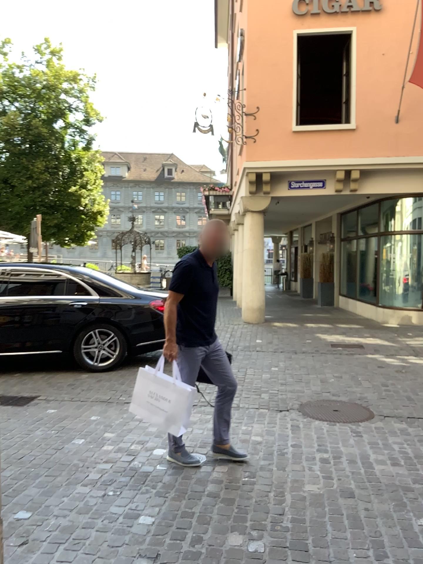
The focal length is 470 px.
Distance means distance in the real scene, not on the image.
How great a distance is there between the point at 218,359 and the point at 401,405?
249 centimetres

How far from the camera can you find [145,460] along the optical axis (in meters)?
3.49

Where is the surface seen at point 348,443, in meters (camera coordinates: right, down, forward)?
(1.11, 1.33, 3.88)

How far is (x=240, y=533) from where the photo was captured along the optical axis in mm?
2535

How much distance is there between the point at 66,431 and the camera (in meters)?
4.11

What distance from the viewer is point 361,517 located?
107 inches

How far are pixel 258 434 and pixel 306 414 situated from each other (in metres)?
0.74

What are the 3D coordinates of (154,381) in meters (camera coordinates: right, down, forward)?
(-0.40, 0.69, 3.24)

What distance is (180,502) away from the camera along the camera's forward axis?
286 cm

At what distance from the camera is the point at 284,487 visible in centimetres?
308

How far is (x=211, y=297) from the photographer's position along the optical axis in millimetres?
3346

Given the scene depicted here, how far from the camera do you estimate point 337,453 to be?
3.64m

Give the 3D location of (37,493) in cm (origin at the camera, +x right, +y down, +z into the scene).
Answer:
(-110, 134, 298)

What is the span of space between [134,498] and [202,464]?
631 millimetres

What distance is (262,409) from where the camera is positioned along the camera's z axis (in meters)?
4.68
